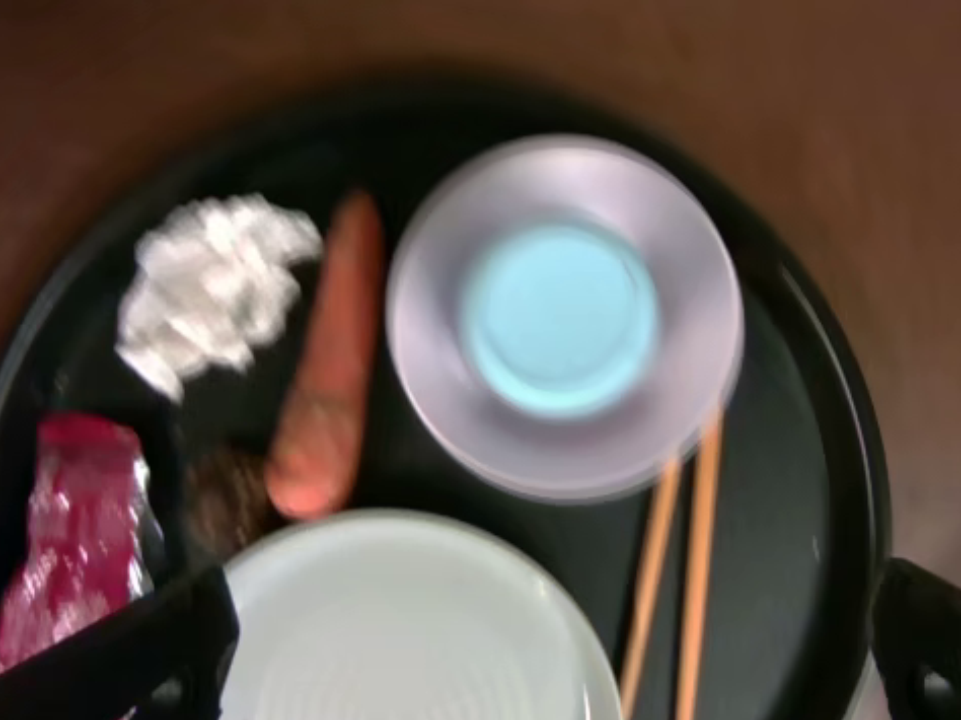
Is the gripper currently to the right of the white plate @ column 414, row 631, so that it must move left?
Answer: Yes.
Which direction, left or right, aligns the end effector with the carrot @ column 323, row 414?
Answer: I'm going with left.
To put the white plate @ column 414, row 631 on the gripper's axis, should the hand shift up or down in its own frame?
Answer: Move the gripper down.
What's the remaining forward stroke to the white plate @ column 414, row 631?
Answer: 11.9 centimetres forward.
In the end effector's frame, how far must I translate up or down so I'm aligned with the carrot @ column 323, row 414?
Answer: It's 5.3 centimetres down.
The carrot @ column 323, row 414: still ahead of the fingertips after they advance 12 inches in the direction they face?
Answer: No.
